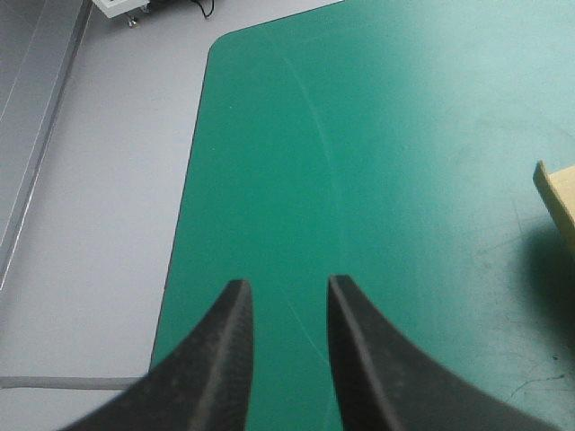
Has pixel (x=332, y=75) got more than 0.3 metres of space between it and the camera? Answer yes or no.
Yes
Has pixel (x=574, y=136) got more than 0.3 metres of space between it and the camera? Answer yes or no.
Yes
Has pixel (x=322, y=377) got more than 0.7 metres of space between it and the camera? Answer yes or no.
No
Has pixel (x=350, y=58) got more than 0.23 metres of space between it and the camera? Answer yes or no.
Yes
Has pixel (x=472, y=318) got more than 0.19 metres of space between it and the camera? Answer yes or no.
Yes
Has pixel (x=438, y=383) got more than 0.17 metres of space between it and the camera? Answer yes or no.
No
